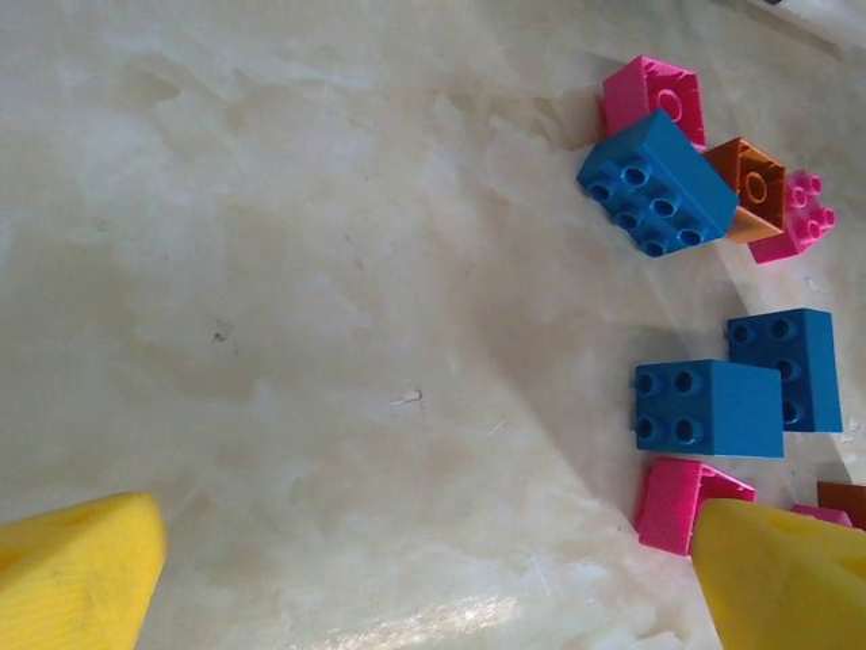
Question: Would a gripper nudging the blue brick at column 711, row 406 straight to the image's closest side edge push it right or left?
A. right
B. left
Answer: A

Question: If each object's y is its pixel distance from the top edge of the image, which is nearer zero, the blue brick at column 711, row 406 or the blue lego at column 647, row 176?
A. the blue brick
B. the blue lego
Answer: B

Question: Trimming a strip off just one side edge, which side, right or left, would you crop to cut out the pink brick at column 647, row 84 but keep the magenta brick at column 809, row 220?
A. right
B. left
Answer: B

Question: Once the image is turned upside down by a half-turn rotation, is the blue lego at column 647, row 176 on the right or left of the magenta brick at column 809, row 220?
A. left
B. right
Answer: B

